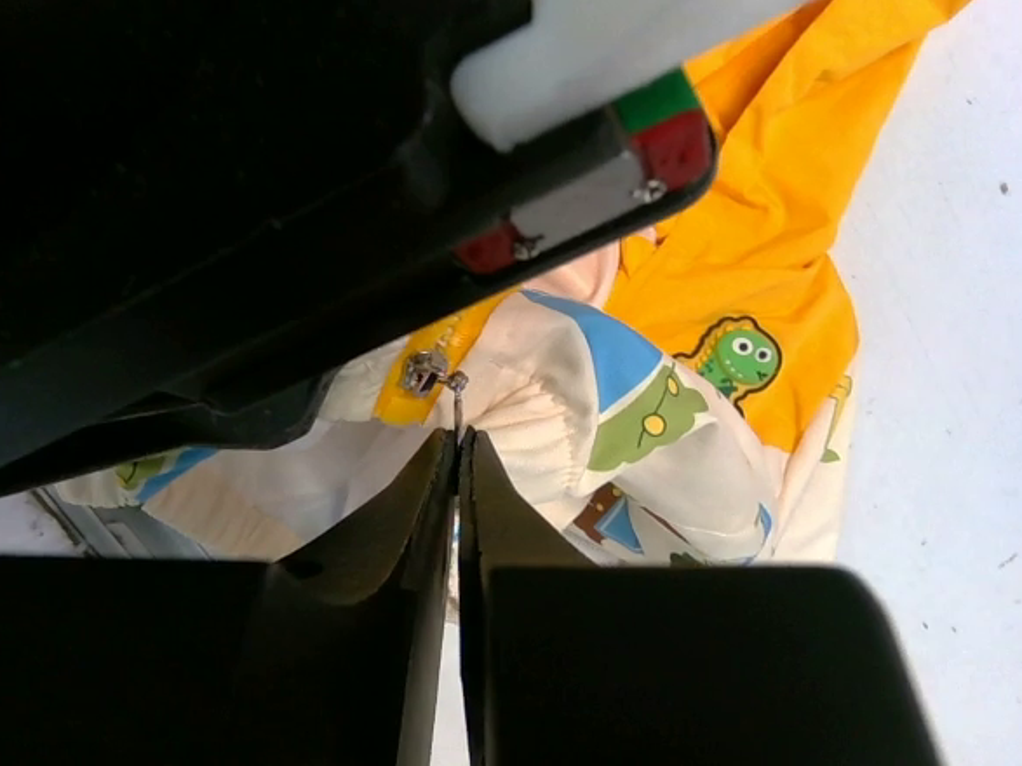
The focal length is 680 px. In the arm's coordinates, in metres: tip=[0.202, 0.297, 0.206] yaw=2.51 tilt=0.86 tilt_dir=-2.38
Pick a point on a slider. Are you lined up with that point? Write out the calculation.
Slider: pixel (423, 364)
Where the gripper would land, going straight down: (400, 375)
Offset right in the picture ≈ -0.008 m, after correcting for the viewing angle (in raw pixels, the point is right of the landing spot)
Offset up in the picture ≈ 0.015 m
Picture right, in the arm's axes = (cos(yaw), sin(yaw)) = (cos(2.51), sin(2.51)) = (-0.807, 0.590)
Picture up, in the arm's axes = (-sin(yaw), cos(yaw)) = (-0.590, -0.807)
Move = offset right · picture right + offset up · picture up = -0.008 · (-0.807, 0.590) + 0.015 · (-0.590, -0.807) = (-0.002, -0.017) m
Goal = tip + move = (0.202, 0.297) + (-0.002, -0.017) = (0.200, 0.280) m
Distance to move = √((-0.002)² + (-0.017)²) = 0.017 m
Lined up (within 0.02 m)? 0.017 < 0.02, so yes
